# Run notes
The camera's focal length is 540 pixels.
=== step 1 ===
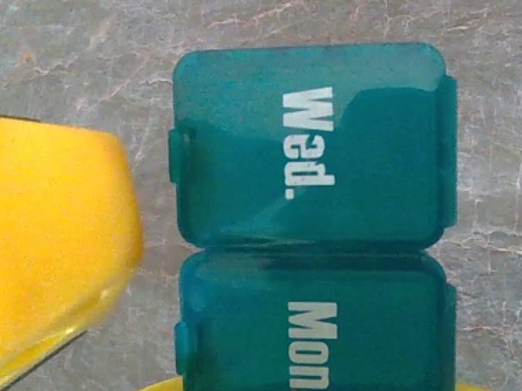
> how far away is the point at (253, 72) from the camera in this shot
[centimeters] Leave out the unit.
7.5
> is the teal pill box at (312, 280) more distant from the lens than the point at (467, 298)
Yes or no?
No.
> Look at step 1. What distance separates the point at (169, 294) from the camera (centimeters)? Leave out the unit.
27.4
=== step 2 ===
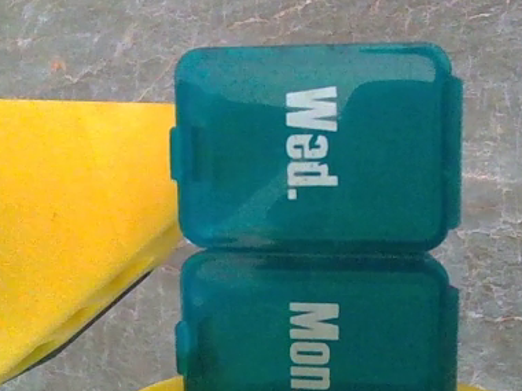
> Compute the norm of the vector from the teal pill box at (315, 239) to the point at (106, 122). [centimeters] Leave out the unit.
4.2
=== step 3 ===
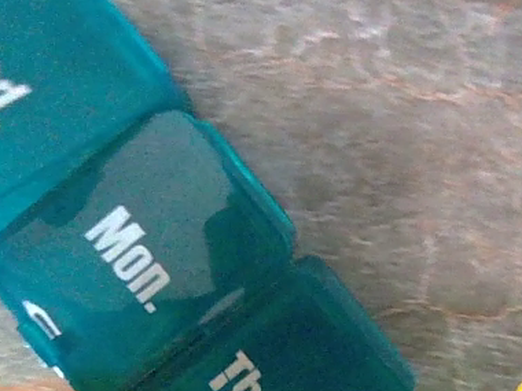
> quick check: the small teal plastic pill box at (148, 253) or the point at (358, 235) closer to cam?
small teal plastic pill box at (148, 253)
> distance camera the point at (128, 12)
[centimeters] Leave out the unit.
10.2
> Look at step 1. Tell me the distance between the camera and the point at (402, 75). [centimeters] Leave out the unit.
7.0
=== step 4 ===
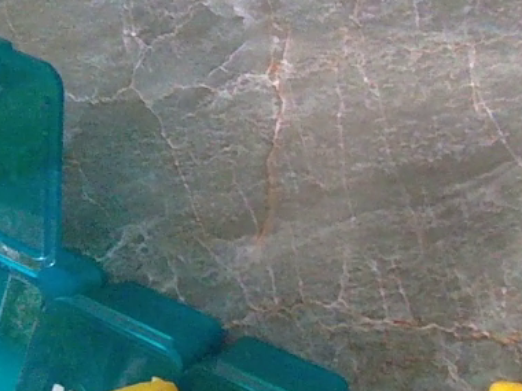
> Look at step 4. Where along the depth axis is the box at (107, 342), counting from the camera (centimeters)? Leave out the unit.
10.1
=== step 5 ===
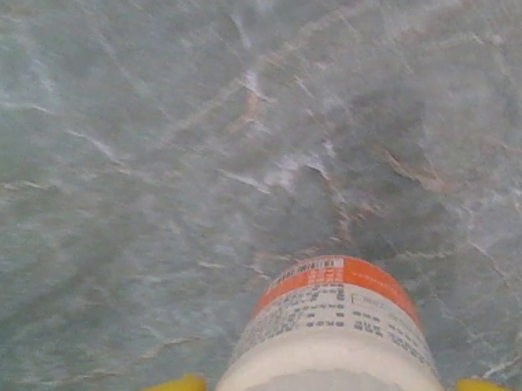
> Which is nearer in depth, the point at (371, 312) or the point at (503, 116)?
point at (371, 312)
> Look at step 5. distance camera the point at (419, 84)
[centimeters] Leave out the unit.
16.0
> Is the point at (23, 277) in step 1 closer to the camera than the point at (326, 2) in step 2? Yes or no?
Yes.
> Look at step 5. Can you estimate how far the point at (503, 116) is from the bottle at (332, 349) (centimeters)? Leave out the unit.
10.8
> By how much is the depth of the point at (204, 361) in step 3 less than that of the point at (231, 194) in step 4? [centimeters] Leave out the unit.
3.8
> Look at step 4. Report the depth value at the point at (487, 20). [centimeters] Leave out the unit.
9.7
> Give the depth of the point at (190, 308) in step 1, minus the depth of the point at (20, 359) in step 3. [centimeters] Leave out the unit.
-2.8
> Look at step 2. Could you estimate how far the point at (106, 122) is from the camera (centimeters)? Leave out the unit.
9.4
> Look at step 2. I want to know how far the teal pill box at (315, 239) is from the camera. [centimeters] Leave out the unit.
7.4
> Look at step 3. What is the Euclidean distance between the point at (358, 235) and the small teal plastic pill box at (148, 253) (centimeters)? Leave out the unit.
4.0
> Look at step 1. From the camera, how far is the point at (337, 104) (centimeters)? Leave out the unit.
7.2
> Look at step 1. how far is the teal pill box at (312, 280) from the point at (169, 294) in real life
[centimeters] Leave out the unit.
21.0
